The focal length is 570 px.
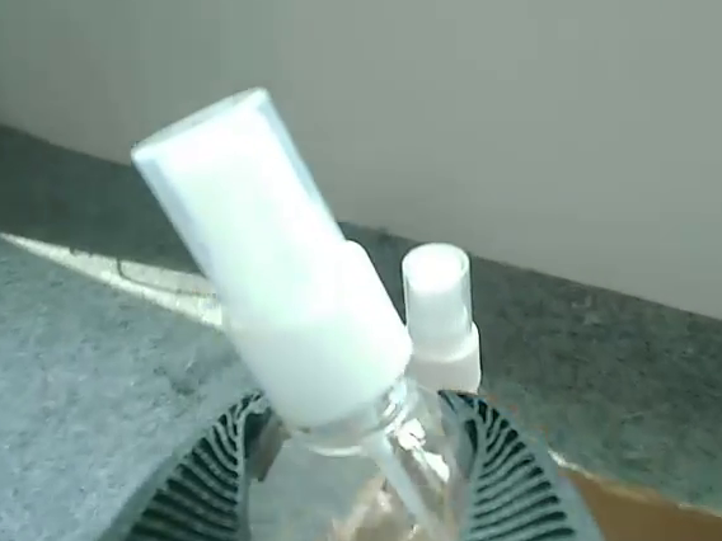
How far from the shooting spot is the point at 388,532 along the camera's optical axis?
97mm

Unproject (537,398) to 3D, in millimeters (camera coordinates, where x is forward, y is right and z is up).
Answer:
(296, 93, -67)

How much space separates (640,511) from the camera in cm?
20.9

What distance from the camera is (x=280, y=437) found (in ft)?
0.343

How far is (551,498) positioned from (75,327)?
0.344 m

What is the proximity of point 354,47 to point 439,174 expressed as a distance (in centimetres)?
9.4

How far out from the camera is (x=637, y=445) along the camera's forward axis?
27.0cm

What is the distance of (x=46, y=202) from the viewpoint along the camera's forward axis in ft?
1.581

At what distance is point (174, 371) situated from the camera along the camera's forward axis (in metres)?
0.327

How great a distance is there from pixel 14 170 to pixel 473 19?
1.405ft

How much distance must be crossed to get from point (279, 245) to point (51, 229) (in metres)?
0.429

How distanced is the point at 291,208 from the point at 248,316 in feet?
0.059

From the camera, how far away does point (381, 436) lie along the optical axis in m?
0.099

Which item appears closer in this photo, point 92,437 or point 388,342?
point 388,342

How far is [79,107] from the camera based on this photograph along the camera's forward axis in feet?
1.699

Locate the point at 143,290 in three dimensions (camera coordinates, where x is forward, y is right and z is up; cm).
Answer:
(38.7, -14.4, -1.3)

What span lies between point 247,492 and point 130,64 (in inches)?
17.46

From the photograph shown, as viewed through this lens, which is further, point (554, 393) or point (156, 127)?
point (156, 127)

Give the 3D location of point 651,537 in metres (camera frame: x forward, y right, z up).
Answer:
(0.213, 0.111, -0.103)

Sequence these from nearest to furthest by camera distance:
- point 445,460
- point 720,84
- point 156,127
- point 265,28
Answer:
point 445,460, point 720,84, point 265,28, point 156,127

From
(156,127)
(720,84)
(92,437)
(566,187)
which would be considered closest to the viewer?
(720,84)

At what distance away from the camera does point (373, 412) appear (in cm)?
9.8
